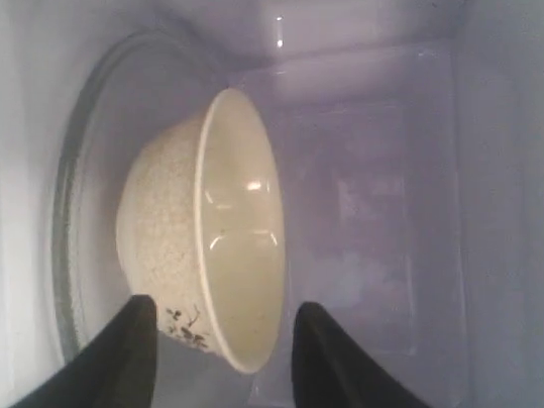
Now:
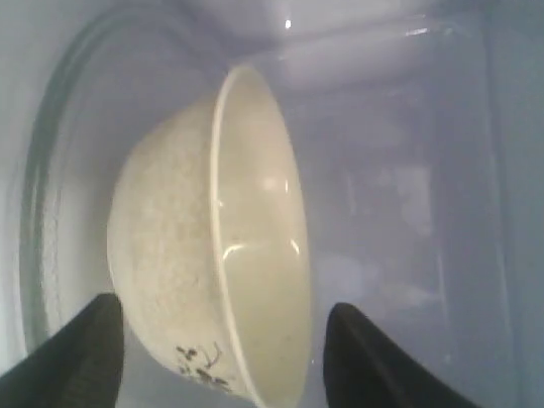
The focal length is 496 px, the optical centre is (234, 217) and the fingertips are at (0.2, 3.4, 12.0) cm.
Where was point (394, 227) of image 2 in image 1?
[373, 227]
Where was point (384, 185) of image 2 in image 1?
[367, 189]
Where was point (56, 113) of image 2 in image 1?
[82, 122]
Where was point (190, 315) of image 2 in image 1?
[177, 284]
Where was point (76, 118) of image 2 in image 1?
[98, 125]
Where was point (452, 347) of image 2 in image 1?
[416, 341]
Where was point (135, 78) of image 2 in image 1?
[147, 91]
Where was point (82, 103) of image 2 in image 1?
[103, 112]
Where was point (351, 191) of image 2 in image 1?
[339, 193]
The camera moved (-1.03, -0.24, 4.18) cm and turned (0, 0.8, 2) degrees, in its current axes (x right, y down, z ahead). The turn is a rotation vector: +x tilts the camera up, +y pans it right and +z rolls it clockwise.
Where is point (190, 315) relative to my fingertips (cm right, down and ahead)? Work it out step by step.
In image 1: (177, 284)
Lens distortion: small
With the camera's turn undone = (177, 284) rotated by (0, -0.8, -2) degrees = (172, 286)
Shift in y = 286 - 315 = -29 px
Pixels from centre = 286 - 217 = 69 px
Depth = (focal length * move down - pixels from centre * move ahead) / shift = (496 * (-0.24) - 69 * 4.18) / (-29) = (-119.04 - 288.42) / (-29) = -407.46 / (-29) = 14.1 cm
Right of the camera = (x - centre x) * depth / focal length = (190 - 234) * 14.1 / 496 = -1.3 cm
Down from the camera = (y - centre y) * depth / focal length = (315 - 217) * 14.1 / 496 = 2.8 cm
From the fingertips = (right, down, depth) - fingertips = (-1.3, 2.8, 14.1) - (0.2, 3.4, 12.0) = (-1.5, -0.6, 2.1) cm
Between the fingers? no
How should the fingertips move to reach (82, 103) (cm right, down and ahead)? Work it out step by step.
In image 1: (103, 112)
Lens distortion: small, but the shift is too small to rely on once the turn is undone
Estimated depth: about 18.3 cm
Right of the camera = (x - centre x) * depth / focal length = (82 - 234) * 18.3 / 496 = -5.6 cm
Down from the camera = (y - centre y) * depth / focal length = (103 - 217) * 18.3 / 496 = -4.2 cm
From the fingertips = (right, down, depth) - fingertips = (-5.6, -4.2, 18.3) - (0.2, 3.4, 12.0) = (-5.8, -7.6, 6.3) cm
Between the fingers? no
